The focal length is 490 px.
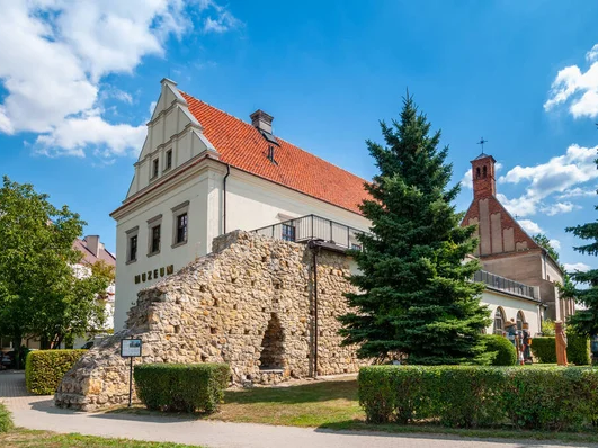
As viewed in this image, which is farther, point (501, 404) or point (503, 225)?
point (503, 225)

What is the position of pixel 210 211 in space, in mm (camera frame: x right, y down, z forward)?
(-3610, -528, 20040)

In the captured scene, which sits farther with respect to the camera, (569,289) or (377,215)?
(377,215)

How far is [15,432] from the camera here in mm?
8713

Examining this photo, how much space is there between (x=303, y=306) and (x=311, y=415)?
26.3 feet

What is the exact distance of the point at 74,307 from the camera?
23319 mm

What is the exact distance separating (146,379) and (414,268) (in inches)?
301

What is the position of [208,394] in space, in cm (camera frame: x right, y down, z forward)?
(-186, 352, 1017)

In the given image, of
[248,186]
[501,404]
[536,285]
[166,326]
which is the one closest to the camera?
[501,404]

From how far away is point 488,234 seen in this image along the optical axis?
42265 millimetres

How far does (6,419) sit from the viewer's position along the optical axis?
880 centimetres

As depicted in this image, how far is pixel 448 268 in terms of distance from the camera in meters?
14.1

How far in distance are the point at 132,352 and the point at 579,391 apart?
372 inches

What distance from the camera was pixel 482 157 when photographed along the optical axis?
1777 inches

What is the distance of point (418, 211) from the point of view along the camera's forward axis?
1482 centimetres

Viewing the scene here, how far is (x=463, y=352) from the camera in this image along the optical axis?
44.5 feet

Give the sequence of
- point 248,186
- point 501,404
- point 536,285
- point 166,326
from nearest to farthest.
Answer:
point 501,404 < point 166,326 < point 248,186 < point 536,285

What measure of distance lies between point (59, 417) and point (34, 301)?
43.8ft

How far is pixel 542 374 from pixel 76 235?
2364 cm

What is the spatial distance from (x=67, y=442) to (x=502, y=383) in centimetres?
715

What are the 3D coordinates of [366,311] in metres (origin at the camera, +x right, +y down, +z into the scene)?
(2.09, 2.70, 15.14)

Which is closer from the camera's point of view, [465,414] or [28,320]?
[465,414]

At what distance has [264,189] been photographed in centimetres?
2206
